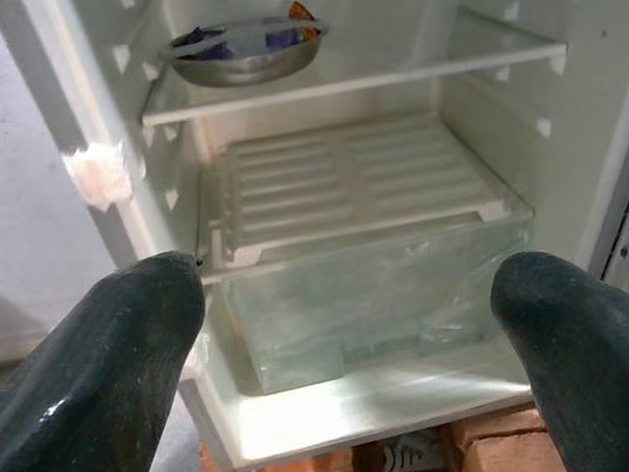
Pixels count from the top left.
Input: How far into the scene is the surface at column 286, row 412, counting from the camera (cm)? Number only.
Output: 60.8
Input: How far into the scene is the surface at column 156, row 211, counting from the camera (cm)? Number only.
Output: 39.2
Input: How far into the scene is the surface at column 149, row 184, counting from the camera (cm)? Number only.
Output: 38.5
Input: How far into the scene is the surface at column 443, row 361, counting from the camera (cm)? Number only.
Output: 63.7
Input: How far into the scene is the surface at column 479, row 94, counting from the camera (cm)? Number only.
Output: 58.9
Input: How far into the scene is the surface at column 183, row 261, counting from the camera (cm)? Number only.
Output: 10.2
